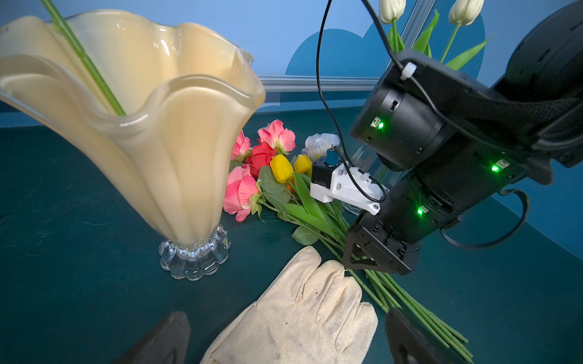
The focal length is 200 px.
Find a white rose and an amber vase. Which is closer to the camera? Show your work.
White rose: pixel (319, 144), depth ≈ 41.1 cm
Amber vase: pixel (142, 142), depth ≈ 10.1 cm
Depths: 10.1 < 41.1
Answer: amber vase
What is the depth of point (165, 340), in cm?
7.7
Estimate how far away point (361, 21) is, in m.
0.559
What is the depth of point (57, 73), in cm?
8.9
